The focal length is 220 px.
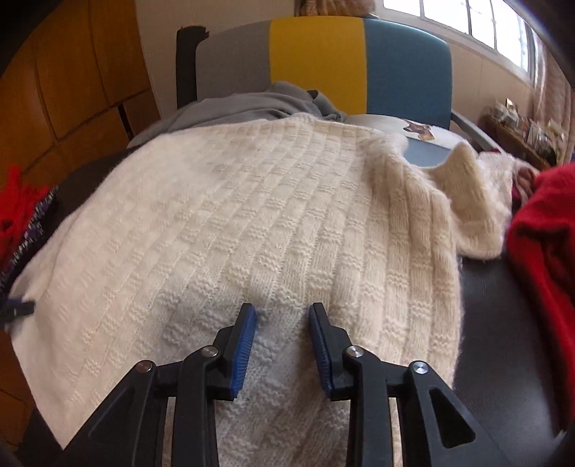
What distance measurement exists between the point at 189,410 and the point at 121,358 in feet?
0.33

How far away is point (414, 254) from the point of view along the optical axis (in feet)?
0.48

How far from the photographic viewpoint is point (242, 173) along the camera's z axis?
22.6 centimetres

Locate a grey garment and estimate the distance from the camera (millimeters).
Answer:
(252, 104), 621 millimeters

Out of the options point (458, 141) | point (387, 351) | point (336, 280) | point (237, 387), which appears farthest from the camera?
point (458, 141)

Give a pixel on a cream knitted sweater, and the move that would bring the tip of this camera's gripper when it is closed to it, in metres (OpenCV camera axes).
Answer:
[252,223], offset (-0.026, -0.059, 0.046)

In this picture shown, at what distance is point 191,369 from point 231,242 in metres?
0.11

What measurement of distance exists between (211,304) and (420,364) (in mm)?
122

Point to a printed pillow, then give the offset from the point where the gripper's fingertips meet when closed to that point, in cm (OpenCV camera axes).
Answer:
(413, 129), offset (41.0, -41.6, 40.0)

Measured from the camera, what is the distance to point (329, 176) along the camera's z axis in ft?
0.70

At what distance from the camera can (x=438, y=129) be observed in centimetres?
54.2

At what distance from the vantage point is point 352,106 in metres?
0.70

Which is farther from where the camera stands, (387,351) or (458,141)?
(458,141)

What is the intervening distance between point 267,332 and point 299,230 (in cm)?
8.0

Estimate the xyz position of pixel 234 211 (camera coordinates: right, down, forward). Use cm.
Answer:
(-4.2, -3.5, 18.8)

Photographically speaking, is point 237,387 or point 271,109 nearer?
point 237,387

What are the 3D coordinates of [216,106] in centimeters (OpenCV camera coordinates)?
(-24.2, -53.0, 66.2)

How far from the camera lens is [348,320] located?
0.12 metres

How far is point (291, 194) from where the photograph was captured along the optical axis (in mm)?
195

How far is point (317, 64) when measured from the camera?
0.62m
